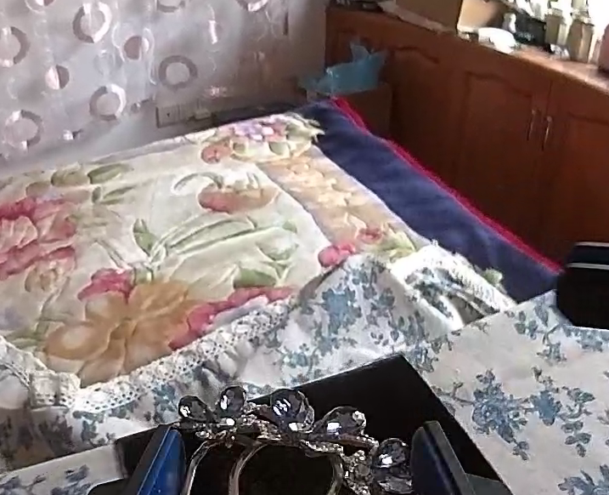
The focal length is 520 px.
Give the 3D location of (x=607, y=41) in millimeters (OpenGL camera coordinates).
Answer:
(902, 643, -1296)

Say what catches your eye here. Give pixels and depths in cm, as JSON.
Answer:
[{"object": "flowered quilt", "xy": [132, 253], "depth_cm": 89.2}, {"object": "open black box", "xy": [369, 384], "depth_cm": 21.5}, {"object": "jewelled hair comb", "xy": [276, 418], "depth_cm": 12.4}]

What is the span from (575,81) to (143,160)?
113.1cm

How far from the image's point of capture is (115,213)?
1009mm

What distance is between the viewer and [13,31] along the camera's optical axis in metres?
1.525

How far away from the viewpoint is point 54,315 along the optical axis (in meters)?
0.733

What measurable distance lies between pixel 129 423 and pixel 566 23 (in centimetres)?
171.7

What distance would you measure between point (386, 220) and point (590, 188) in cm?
68.3

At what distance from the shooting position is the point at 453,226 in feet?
3.231

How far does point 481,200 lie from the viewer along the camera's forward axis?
1644 mm

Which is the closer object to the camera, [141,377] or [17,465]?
[17,465]

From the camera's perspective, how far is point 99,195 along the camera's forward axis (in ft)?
3.516

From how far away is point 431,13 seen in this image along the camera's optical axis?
163.5cm

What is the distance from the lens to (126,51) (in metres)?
1.790

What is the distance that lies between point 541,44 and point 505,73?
30.5 cm

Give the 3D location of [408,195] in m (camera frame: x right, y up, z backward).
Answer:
(0.219, 0.113, -1.095)

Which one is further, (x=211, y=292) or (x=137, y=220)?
(x=137, y=220)

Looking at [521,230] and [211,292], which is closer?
[211,292]
